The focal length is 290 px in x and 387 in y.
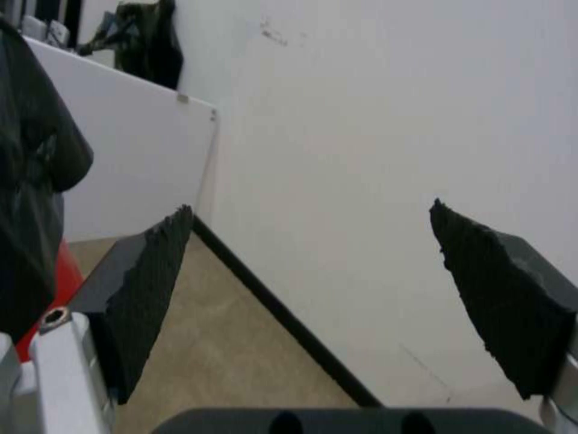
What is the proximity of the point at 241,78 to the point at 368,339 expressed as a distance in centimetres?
80.4

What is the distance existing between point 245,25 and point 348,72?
43.8 centimetres

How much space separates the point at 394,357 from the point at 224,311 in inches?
20.47

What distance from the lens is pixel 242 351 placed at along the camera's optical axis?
84.2 centimetres

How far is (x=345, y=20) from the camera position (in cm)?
86.5

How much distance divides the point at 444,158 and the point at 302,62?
1.591ft

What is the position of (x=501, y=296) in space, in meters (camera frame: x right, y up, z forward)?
(0.065, -0.017, 0.088)

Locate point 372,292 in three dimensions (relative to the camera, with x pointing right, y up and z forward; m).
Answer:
(0.246, -0.158, 0.854)

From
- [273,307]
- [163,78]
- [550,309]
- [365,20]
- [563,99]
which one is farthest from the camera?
[163,78]

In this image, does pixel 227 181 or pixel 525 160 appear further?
pixel 227 181

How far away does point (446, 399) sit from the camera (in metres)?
0.74

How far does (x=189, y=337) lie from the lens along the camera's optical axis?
791 mm

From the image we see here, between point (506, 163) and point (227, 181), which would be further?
point (227, 181)

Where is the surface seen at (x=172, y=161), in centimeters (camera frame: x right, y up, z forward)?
(-40.7, 15.2, 102.1)

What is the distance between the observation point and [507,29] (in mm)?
665

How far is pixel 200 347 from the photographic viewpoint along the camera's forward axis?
784mm

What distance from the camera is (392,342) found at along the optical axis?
2.725 ft

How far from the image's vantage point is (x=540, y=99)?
63.9cm

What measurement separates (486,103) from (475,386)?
522 mm

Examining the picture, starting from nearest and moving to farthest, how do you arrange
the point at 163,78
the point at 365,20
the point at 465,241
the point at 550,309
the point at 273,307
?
the point at 550,309
the point at 465,241
the point at 365,20
the point at 273,307
the point at 163,78

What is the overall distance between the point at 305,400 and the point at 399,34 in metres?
0.79

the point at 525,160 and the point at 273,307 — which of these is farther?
the point at 273,307

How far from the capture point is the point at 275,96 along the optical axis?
100.5 centimetres
